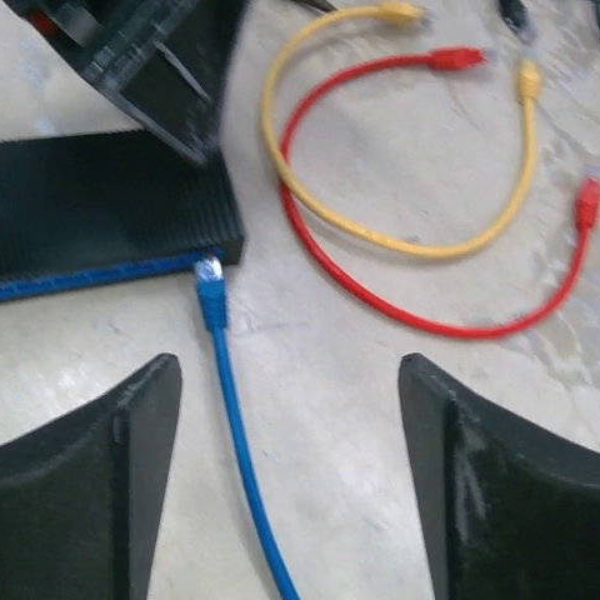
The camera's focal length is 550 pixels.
If the red plug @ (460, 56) swapped spots with whatever lies at the centre of the frame, would the centre item head right or left? -> right
Would cropping away the right half of this picture keep the red plug in view? -> no
